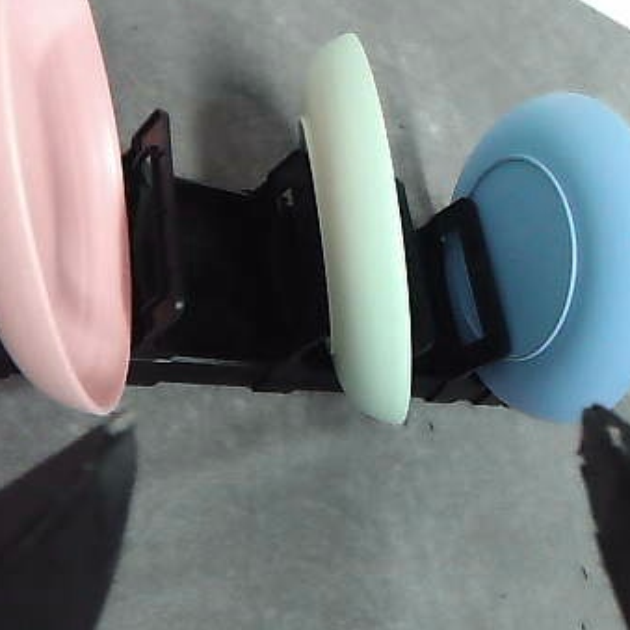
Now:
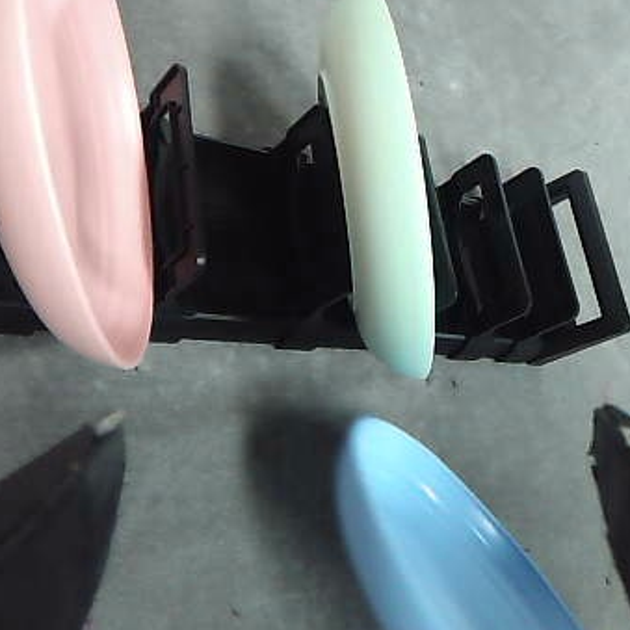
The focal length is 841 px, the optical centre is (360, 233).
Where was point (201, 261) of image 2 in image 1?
[179, 304]
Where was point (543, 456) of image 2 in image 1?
[520, 499]
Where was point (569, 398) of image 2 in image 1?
[545, 442]
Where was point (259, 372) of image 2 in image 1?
[235, 415]
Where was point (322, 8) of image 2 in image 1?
[304, 52]
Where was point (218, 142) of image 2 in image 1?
[199, 184]
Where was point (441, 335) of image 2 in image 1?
[418, 378]
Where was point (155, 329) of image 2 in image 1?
[132, 372]
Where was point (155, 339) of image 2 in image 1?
[131, 382]
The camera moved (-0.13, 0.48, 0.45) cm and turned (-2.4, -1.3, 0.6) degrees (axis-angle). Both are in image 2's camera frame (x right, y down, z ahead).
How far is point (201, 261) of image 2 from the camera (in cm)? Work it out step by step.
Same point in image 1: (179, 304)
Lens distortion: small
Corrected for the turn = (179, 304) rotated by (2.4, 1.3, -0.6) degrees = (200, 270)
Parallax in y = 270 - 261 = 9 px, too small to triangulate
Depth by eye ~ 35.9 cm
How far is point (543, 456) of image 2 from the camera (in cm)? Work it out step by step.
Same point in image 1: (520, 499)
Lens distortion: small
Corrected for the turn = (520, 499) rotated by (2.4, 1.3, -0.6) degrees = (540, 460)
Parallax in y = 460 - 456 = 4 px, too small to triangulate
Depth by eye ~ 56.3 cm
